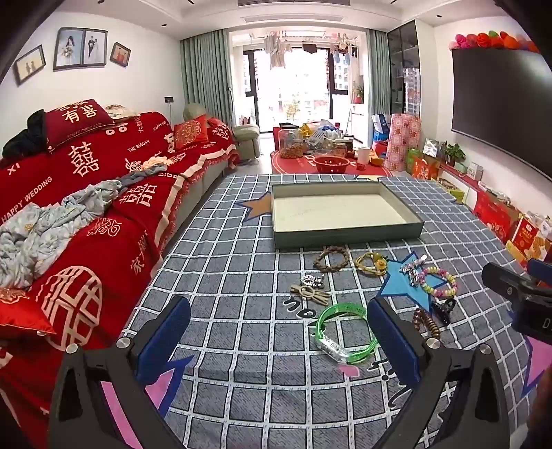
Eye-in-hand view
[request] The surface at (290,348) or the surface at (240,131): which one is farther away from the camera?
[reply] the surface at (240,131)
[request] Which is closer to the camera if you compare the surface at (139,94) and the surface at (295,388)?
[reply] the surface at (295,388)
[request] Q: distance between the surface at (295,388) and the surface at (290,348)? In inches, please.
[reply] 2 in
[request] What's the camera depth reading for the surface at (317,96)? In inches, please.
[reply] 156 in
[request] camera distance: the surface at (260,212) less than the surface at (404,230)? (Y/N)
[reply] N
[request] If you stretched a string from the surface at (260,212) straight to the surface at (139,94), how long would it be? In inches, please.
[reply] 98 in
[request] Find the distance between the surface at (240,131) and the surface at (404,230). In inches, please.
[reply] 100 in
